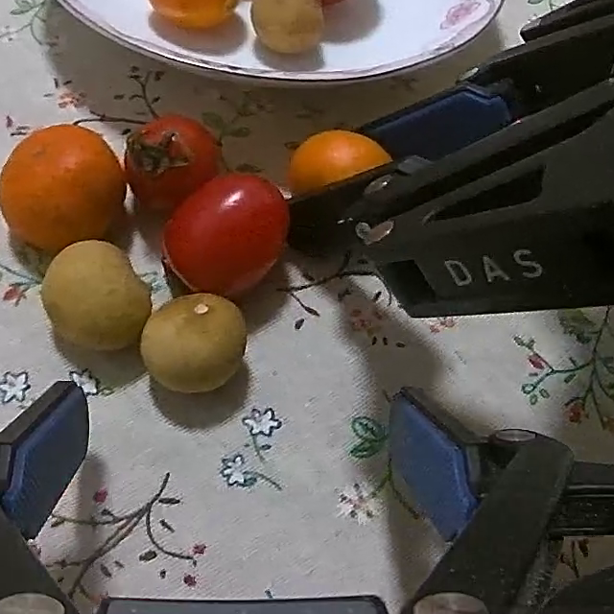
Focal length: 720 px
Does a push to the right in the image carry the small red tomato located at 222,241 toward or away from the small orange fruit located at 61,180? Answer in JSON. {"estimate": "away from"}
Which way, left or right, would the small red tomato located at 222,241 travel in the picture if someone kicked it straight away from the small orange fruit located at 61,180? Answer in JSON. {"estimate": "right"}
